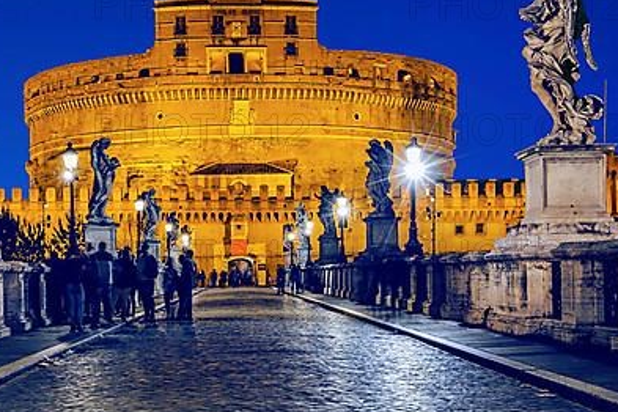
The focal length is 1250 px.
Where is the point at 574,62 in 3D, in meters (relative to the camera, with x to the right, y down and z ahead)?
(3.09, -1.68, 14.63)

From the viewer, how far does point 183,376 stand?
37.0 ft

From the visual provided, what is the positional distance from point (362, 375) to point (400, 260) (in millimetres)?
13787

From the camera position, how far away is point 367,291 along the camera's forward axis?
97.6ft

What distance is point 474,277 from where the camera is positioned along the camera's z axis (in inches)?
690

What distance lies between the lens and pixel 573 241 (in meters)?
13.7

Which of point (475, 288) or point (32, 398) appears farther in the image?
point (475, 288)

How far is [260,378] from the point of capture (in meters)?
11.1

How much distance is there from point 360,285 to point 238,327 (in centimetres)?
1089

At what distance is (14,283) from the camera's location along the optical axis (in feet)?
55.3

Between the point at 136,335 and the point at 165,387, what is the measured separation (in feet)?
25.5

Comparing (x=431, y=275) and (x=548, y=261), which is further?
(x=431, y=275)

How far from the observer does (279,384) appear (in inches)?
417

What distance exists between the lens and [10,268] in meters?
15.8

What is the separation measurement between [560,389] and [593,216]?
5042mm

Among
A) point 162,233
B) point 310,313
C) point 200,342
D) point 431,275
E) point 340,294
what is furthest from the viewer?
point 162,233

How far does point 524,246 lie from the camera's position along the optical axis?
14.4m

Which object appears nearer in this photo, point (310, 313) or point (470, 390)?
point (470, 390)

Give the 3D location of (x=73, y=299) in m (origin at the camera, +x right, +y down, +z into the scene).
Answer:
(-3.36, 1.34, 17.66)

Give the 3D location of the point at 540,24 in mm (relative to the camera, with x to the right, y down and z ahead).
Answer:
(2712, -2134, 14738)

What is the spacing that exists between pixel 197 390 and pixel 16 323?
7.48 meters

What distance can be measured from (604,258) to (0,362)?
5932 mm

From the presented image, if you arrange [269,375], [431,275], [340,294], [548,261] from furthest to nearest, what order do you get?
[340,294] > [431,275] > [548,261] > [269,375]
